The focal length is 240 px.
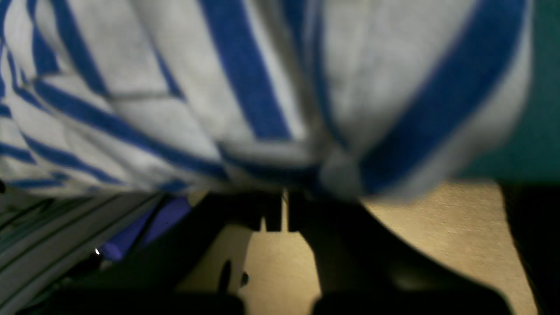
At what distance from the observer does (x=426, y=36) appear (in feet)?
0.153

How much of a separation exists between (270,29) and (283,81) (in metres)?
0.011

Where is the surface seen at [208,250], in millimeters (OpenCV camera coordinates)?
(-17, 22, 57)

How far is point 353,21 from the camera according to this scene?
48mm

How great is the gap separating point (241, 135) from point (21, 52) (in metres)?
0.084

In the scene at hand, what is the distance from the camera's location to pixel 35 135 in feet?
0.303

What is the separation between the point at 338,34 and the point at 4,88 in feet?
0.419

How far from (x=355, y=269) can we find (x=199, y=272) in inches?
1.42

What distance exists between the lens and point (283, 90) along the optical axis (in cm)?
5.7

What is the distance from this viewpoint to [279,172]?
0.066 metres

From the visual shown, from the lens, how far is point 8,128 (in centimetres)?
9.9

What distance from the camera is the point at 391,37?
1.88 inches

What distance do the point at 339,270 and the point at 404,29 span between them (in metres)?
0.060

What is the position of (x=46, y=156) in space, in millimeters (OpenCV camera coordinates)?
(-94, -1, 95)

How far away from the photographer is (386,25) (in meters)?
0.047

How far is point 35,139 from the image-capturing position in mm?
93

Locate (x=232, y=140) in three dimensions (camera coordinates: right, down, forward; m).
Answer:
(-0.013, -0.005, 0.065)
